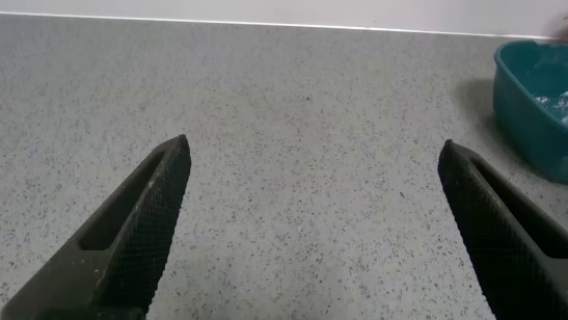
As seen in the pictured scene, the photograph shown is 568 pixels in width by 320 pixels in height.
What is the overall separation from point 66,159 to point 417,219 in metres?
0.370

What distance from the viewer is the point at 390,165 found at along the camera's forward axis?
368mm

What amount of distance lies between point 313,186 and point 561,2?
601mm

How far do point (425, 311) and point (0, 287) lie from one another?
0.332m

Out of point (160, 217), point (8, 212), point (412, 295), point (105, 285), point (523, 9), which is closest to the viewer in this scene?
point (105, 285)

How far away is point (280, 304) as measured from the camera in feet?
0.845

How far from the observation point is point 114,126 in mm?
403

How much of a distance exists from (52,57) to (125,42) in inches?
4.29

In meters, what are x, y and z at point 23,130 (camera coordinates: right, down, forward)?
(-0.307, -0.035, 0.392)

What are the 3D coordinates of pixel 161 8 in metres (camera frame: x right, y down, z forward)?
(-0.223, -0.275, 0.610)

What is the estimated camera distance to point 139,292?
81mm

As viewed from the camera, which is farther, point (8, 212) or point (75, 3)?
point (75, 3)

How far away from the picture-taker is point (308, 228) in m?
0.308

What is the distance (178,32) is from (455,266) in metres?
0.548

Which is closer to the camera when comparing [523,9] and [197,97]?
[197,97]

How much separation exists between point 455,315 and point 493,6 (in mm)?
573

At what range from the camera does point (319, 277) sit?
0.899 feet

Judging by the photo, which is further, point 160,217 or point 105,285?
point 160,217

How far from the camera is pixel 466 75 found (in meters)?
0.509

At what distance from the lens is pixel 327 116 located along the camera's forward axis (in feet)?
1.401

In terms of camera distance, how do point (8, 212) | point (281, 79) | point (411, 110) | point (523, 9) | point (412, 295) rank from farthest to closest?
point (523, 9) → point (281, 79) → point (411, 110) → point (8, 212) → point (412, 295)

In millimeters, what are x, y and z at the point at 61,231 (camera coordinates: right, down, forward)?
(-199, 64, 298)

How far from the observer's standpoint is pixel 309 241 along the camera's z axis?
29.8 centimetres
